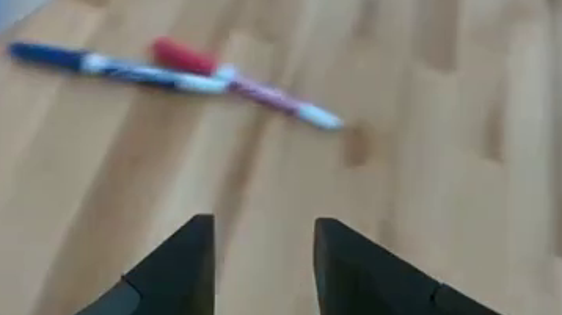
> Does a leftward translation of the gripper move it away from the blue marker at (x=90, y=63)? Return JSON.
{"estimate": false}
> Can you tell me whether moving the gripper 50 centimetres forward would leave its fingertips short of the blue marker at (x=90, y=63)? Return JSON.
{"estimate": false}
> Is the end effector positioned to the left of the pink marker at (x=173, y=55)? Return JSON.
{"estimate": false}
